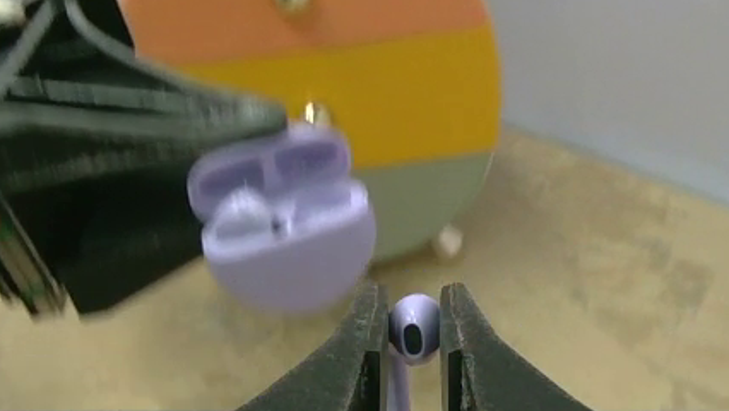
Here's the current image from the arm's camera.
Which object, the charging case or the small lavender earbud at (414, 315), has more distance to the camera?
the charging case

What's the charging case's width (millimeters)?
47 millimetres

